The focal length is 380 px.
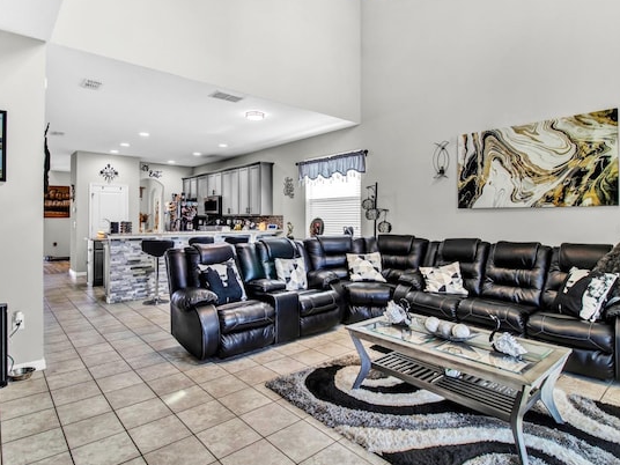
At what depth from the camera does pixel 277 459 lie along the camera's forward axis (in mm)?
2095

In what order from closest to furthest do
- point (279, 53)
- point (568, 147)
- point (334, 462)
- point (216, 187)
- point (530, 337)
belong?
point (334, 462) → point (530, 337) → point (568, 147) → point (279, 53) → point (216, 187)

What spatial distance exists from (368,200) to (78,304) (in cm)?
479

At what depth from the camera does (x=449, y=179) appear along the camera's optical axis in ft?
17.3

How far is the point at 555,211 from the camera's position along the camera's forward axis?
4.36 meters

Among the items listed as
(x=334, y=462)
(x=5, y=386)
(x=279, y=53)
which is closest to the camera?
(x=334, y=462)

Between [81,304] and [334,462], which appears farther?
[81,304]

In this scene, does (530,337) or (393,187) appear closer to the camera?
(530,337)

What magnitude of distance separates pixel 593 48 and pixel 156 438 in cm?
529

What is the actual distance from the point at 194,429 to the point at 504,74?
5.01m

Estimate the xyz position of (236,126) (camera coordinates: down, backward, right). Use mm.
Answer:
(-1763, -6287, -1230)

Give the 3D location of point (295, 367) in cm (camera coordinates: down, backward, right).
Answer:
(119, -339, -13)

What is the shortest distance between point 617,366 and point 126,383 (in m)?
3.87

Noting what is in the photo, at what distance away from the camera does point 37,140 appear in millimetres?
3136

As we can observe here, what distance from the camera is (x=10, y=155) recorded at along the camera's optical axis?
3.04 meters

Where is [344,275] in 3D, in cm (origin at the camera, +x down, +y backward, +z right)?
(58, -512, 45)

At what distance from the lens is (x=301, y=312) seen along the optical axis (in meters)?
4.10

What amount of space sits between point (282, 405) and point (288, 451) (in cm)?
53

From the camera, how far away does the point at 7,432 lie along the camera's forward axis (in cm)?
228

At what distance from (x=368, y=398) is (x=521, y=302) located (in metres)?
2.13

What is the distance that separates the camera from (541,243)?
4.45m

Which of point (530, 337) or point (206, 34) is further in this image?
point (206, 34)

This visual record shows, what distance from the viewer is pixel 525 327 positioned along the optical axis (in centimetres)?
355
